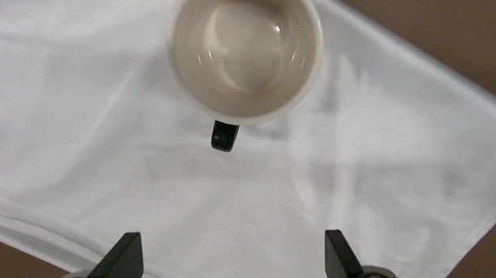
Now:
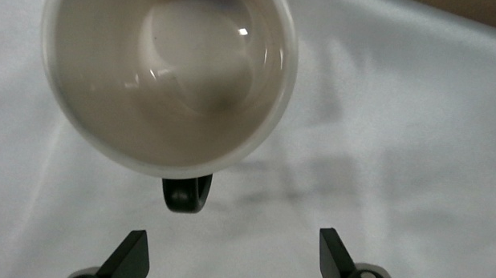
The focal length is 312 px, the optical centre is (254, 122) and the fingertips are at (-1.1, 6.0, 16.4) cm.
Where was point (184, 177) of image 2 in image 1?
[231, 124]
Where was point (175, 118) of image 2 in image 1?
[220, 86]
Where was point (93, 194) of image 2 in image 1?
[142, 129]
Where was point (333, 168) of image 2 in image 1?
[322, 147]
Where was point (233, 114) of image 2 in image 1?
[261, 92]
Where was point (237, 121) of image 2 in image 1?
[263, 97]
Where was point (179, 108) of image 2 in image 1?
[222, 80]
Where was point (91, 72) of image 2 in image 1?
[180, 43]
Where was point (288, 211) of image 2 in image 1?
[282, 172]
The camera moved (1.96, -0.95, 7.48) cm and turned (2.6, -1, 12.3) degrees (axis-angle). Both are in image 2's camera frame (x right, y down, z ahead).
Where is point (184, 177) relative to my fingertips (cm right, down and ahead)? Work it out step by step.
Same point in image 1: (231, 124)
Lens distortion: small
Without the rotation = (231, 124) rotated by (-2.6, 1, -12.3) degrees = (239, 142)
Disparity in x = 239 - 184 = 55 px
Pixels from centre = 239 - 254 = -15 px
Depth = (focal length · move right - pixels from centre · move ahead) / disparity = (312 · 1.96 - (-15) · 7.48) / 55 = (611.52 - (-112.2)) / 55 = 723.72 / 55 = 13.2 cm
Right of the camera = (x - centre x) · depth / focal length = (184 - 254) · 13.2 / 312 = -3.0 cm
Down from the camera = (y - centre y) · depth / focal length = (177 - 122) · 13.2 / 312 = 2.3 cm
From the fingertips = (right, down, depth) - fingertips = (-3.0, 2.3, 13.2) - (-1.1, 6.0, 16.4) = (-1.9, -3.7, -3.2) cm
Between the fingers? no
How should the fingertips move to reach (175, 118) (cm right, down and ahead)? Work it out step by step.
Same point in image 1: (220, 86)
Lens distortion: small
Without the rotation = (220, 86) rotated by (-2.6, 1, -12.3) degrees = (220, 108)
Disparity in x = 220 - 175 = 45 px
Pixels from centre = 220 - 254 = -34 px
Depth = (focal length · move right - pixels from centre · move ahead) / disparity = (312 · 1.96 - (-34) · 7.48) / 45 = (611.52 - (-254.32)) / 45 = 865.84 / 45 = 19.2 cm
Right of the camera = (x - centre x) · depth / focal length = (175 - 254) · 19.2 / 312 = -4.9 cm
Down from the camera = (y - centre y) · depth / focal length = (118 - 122) · 19.2 / 312 = -0.2 cm
From the fingertips = (right, down, depth) - fingertips = (-4.9, -0.2, 19.2) - (-1.1, 6.0, 16.4) = (-3.8, -6.2, 2.8) cm
Between the fingers? no
